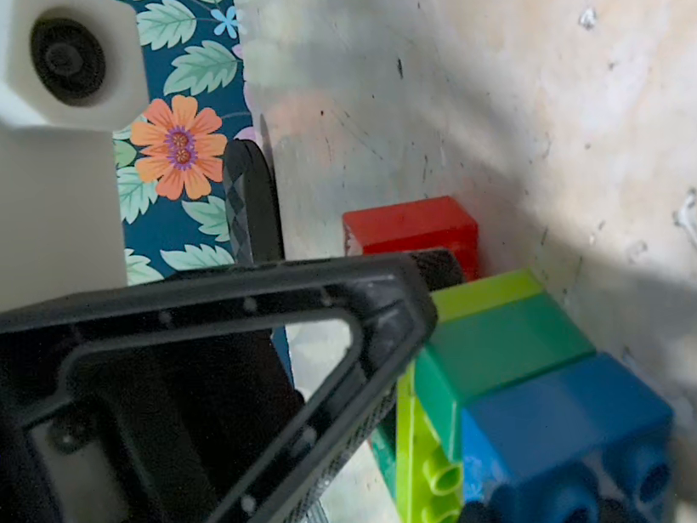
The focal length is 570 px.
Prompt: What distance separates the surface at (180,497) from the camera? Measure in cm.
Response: about 15cm

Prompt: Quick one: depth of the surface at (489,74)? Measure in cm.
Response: about 12cm

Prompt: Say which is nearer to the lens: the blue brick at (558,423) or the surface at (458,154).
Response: the blue brick at (558,423)

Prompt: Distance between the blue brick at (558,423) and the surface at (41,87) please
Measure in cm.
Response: about 13cm

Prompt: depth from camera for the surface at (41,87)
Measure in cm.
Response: about 15cm

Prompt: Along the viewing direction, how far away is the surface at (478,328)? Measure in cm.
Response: about 11cm

